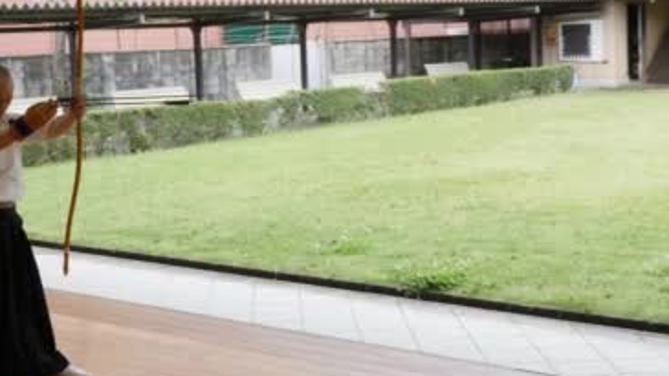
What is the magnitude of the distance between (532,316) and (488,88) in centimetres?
1453

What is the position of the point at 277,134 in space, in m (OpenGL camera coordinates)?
(-0.78, 0.73, -15.92)

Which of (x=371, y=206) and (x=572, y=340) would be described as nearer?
(x=572, y=340)

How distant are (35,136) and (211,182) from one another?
736cm

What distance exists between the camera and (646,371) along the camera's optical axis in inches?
184

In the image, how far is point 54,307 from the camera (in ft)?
19.1

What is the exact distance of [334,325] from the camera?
557cm

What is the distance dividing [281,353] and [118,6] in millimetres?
10276

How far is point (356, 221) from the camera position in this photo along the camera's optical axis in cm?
890

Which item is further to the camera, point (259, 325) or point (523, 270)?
point (523, 270)

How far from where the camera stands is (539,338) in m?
5.27

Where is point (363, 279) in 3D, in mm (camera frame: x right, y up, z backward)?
(168, -523, -6616)

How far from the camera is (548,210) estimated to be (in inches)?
354

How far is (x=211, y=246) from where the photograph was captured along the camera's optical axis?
7.90 meters

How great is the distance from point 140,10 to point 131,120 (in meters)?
1.59

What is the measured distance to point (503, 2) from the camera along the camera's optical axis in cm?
2177

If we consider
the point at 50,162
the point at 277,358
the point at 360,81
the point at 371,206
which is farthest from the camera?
the point at 360,81

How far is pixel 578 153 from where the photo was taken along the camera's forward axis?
12.4 meters

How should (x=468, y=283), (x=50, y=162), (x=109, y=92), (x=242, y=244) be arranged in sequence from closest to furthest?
(x=468, y=283), (x=242, y=244), (x=50, y=162), (x=109, y=92)

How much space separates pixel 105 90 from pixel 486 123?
20.9ft

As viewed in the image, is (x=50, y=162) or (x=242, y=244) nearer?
(x=242, y=244)

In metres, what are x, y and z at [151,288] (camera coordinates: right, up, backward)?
(-1.04, -0.57, -6.59)

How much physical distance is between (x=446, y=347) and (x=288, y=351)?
2.41ft
